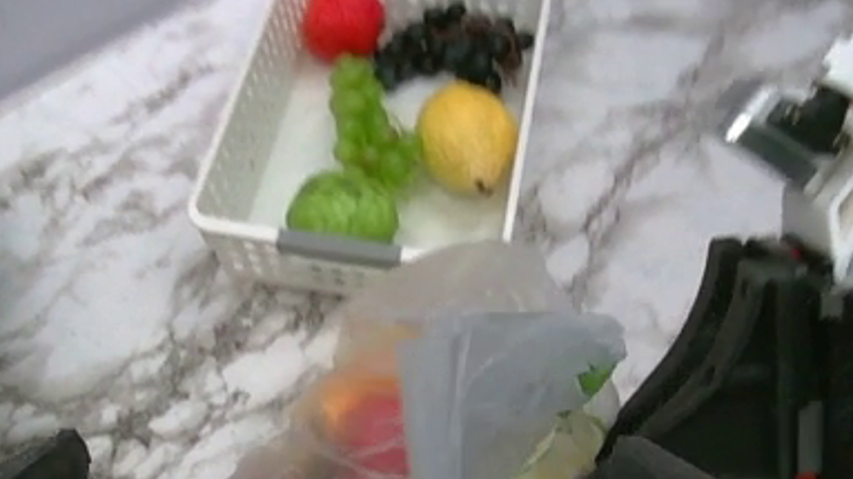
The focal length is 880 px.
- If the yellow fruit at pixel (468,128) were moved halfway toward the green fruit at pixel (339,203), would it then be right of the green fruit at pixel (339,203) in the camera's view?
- Yes.
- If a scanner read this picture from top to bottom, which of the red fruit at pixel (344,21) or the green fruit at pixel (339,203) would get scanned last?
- The green fruit.
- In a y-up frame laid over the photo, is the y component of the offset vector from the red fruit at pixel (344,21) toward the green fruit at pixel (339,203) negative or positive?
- Negative.
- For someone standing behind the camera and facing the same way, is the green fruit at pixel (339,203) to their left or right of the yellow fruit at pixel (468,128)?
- Left.
